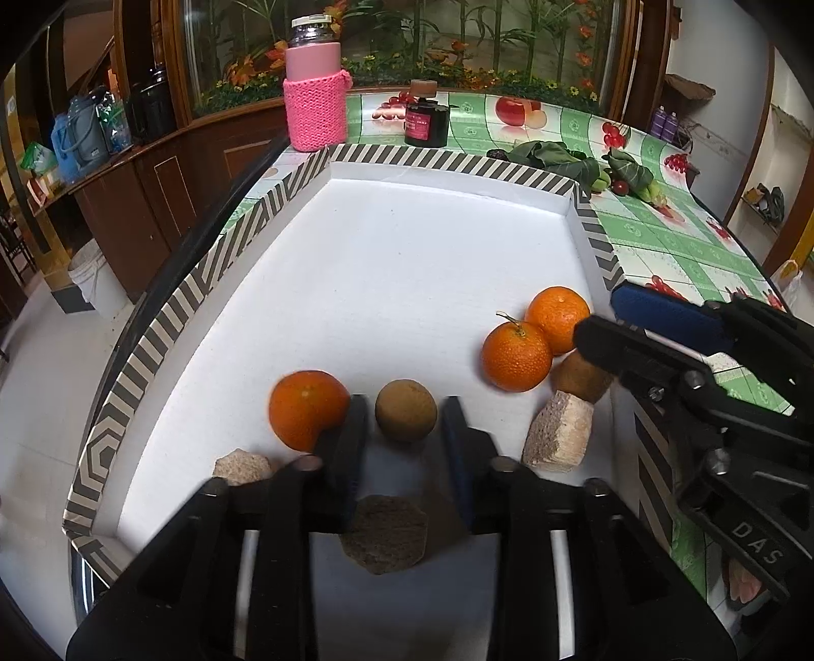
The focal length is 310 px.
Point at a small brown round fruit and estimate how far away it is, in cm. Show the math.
Position in the image: (405, 404)
Edge pixels: (405, 379), (405, 442)
Apparent size = 442 − 379 = 63 px
True size ≈ 2.4 cm
Depth = focal length × true size ÷ apparent size = 310 × 2.4 ÷ 63 = 11.8 cm
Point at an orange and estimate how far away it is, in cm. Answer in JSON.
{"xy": [309, 402], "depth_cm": 10.3}
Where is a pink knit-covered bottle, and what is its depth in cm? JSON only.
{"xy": [315, 86], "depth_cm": 26.7}
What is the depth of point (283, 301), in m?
0.166
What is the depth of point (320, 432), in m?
0.097
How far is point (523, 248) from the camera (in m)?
0.205
